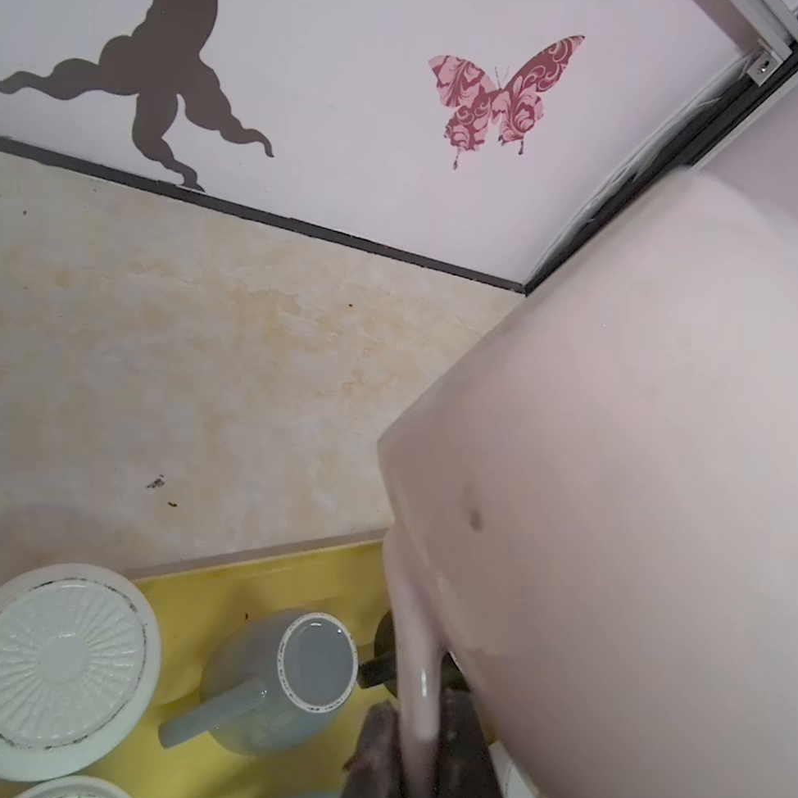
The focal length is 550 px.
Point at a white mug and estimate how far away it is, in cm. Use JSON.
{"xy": [280, 675], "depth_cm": 30.7}
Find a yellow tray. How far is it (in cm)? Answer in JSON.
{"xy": [198, 787], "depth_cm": 34.9}
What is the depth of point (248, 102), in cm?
54.9
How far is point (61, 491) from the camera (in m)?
0.380
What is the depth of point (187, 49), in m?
0.494
